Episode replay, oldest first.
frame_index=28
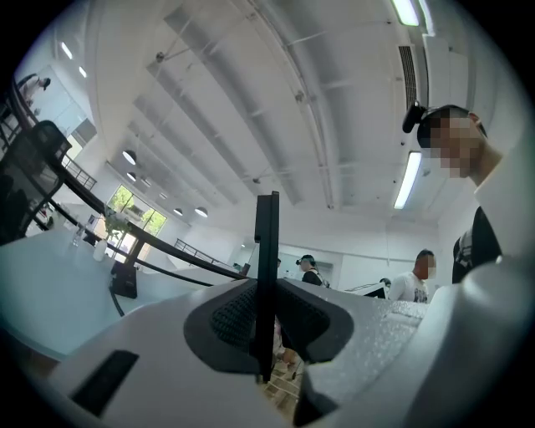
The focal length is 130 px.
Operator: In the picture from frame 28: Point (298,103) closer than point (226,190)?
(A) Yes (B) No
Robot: A
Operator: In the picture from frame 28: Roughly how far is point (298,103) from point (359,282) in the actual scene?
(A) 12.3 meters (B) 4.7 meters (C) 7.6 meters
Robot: B
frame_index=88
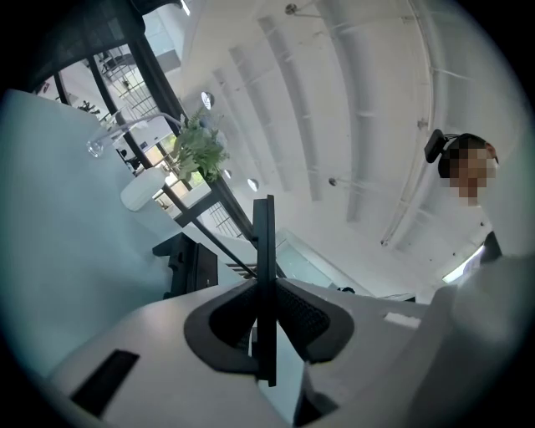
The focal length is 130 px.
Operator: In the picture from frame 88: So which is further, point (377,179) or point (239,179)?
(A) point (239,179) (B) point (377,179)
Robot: A
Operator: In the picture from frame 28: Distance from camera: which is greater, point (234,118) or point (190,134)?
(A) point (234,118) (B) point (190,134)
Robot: B
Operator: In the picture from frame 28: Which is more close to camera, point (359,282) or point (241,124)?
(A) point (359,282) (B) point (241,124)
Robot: B
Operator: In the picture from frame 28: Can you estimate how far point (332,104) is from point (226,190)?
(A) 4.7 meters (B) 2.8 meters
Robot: A
